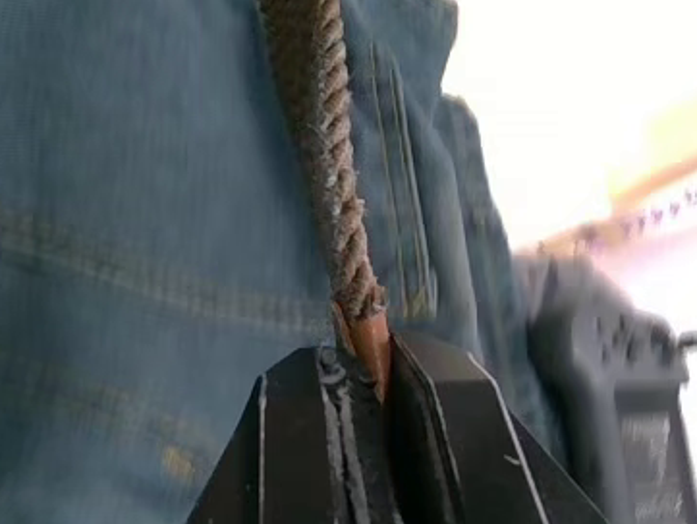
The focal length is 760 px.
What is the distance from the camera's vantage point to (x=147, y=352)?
204 mm

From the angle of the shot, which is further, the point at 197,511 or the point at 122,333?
the point at 122,333

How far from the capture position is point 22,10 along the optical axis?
0.201 m

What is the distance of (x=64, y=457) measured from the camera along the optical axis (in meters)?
0.175

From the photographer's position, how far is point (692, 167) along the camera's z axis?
51.7 cm

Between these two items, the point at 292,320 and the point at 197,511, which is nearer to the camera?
the point at 197,511

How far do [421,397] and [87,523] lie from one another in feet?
0.437

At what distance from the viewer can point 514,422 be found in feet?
0.237

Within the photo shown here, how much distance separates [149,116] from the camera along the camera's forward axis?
22.4 cm

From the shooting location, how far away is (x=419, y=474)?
67 mm

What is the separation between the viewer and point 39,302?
0.182 m

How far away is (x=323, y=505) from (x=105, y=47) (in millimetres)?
188

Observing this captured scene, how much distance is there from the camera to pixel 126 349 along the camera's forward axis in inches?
7.82

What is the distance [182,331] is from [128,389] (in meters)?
0.026

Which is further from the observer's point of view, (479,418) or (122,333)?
(122,333)

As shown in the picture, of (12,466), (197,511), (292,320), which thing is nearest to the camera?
(197,511)

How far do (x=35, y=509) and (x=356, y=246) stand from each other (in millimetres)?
120

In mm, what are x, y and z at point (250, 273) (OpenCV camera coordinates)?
(-32, 4, 241)

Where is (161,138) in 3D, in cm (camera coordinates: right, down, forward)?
(-5.6, -3.7, 22.6)

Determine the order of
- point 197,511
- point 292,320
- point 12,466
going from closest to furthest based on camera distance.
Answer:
point 197,511 → point 12,466 → point 292,320

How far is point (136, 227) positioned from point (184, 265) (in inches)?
0.73

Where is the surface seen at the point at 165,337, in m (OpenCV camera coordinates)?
(-0.052, 0.021, 0.210)
